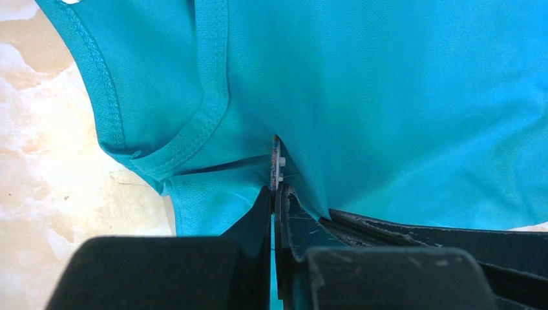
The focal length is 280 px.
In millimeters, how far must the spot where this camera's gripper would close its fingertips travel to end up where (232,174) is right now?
32

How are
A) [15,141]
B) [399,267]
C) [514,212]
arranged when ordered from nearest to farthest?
[399,267] → [15,141] → [514,212]

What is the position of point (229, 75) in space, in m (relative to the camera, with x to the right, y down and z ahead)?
(-0.026, -0.041, 0.146)

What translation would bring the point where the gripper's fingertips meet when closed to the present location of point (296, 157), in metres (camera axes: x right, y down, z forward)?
(0.011, -0.018, 0.012)

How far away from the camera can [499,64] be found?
0.17 metres

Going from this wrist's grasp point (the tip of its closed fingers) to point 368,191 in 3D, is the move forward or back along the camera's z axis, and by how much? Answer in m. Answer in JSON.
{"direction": "forward", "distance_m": 0.034}

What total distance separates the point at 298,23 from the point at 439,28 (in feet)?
0.28

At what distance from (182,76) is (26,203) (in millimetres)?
110

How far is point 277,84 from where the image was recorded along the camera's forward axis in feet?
0.49

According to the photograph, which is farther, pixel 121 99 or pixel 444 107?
pixel 444 107

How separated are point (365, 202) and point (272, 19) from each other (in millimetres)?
125

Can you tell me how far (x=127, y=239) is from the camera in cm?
3.5

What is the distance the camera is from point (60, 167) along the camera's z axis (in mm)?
150

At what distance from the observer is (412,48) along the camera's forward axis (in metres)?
0.16

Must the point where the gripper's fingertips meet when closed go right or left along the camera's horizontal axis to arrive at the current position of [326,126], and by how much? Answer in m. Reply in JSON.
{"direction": "right", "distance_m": 0.028}

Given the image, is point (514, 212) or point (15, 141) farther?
point (514, 212)

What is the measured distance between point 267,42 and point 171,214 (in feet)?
0.39

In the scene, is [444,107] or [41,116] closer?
[41,116]

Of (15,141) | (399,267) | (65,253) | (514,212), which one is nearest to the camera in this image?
(399,267)

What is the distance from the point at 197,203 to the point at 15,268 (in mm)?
108

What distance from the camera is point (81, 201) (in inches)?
6.20

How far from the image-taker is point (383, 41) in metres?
0.16

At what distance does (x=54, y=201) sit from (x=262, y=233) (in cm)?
13.8

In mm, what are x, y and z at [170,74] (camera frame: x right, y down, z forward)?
(-56, -42, 144)

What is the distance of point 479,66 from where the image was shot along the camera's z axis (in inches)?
6.69

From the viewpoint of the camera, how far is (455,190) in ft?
0.64

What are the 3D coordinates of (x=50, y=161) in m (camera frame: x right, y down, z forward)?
(-0.122, 0.003, 0.147)
